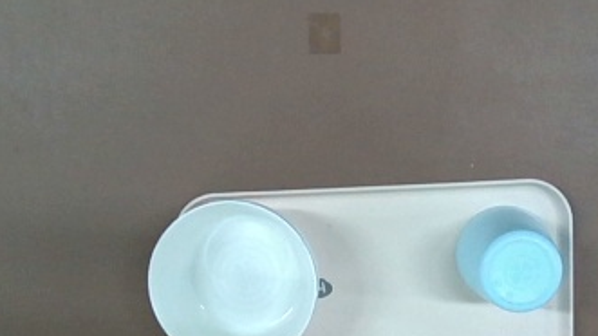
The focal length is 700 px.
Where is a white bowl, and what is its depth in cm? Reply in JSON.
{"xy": [230, 266], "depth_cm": 53.0}
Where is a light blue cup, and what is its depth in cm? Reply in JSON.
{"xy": [508, 255], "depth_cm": 45.0}
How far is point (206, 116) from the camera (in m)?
0.532
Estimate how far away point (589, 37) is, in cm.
52.7
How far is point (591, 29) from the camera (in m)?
0.526
